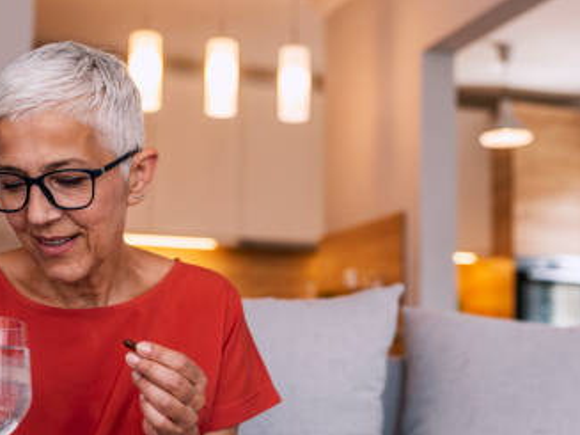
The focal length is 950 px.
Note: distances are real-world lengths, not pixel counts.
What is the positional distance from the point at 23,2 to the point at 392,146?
196cm

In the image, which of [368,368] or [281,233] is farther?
[281,233]

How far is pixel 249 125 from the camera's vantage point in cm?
643

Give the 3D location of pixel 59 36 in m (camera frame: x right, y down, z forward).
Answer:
(-1.50, -1.18, 6.22)

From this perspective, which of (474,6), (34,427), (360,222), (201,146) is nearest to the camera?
(34,427)

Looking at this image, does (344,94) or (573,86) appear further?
(573,86)

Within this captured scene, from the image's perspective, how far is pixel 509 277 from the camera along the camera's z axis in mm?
6582

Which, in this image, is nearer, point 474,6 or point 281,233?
point 474,6

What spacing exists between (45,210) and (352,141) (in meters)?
4.44

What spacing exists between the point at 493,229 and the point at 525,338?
5.13 m

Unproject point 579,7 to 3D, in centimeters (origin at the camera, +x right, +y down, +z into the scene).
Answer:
(167, -121, 559)

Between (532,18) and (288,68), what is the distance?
2.11 meters

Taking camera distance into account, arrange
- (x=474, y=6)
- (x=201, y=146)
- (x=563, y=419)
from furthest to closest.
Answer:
1. (x=201, y=146)
2. (x=474, y=6)
3. (x=563, y=419)

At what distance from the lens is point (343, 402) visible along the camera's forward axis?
173 cm

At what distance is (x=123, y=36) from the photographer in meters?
6.29

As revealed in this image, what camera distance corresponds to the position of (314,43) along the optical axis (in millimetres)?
6209

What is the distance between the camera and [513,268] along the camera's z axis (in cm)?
659

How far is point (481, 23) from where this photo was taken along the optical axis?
428 cm

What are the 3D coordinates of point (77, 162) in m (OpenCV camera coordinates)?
(-0.26, -0.07, 1.15)

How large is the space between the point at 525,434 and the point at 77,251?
95cm

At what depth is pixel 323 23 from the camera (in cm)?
598

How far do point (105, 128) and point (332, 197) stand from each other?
15.2ft

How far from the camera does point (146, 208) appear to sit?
245 inches
